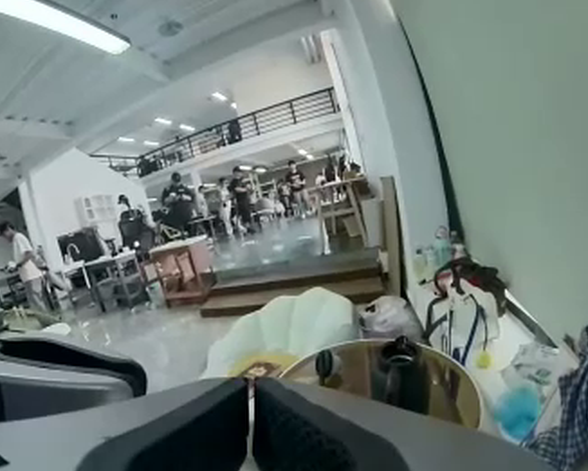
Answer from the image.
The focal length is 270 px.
**How far away from the viewer does the teapot located at (401, 376) sit?
A. 0.51 meters
B. 0.25 meters**
A

**The spot at (406, 253) — depth?
A. 7.33 meters
B. 2.86 meters
C. 4.58 meters
D. 1.79 meters**
D

**Compare the depth of the spot at (18, 168) and the spot at (150, 255); which is closer to the camera?
A. the spot at (150, 255)
B. the spot at (18, 168)**
A

**Checking: how far is the spot at (401, 316) from my camera right now?
A. 1.36 meters
B. 1.97 meters**
A

**Estimate, in the real 3D scene, the distance from the teapot located at (401, 376) to the spot at (18, 168).
A. 6.16 meters
B. 4.24 meters**
A

**Need to know the nearer one: the spot at (226, 269) or the spot at (473, 118).
A. the spot at (473, 118)
B. the spot at (226, 269)**
A

